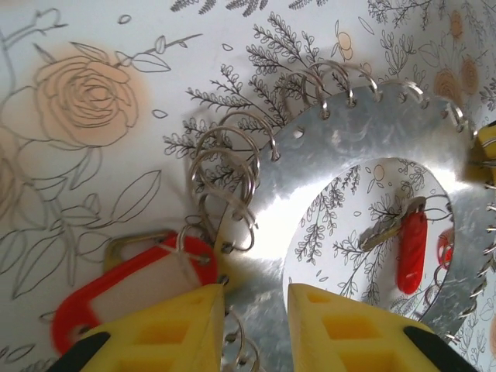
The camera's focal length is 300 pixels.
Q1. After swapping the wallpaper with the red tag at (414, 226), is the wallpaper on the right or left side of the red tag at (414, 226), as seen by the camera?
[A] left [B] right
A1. [B] right

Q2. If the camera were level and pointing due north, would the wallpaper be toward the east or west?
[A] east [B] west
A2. [B] west

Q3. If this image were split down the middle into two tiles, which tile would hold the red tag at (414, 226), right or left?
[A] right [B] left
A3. [A] right

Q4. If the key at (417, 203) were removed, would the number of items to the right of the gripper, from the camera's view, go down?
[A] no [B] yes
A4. [B] yes

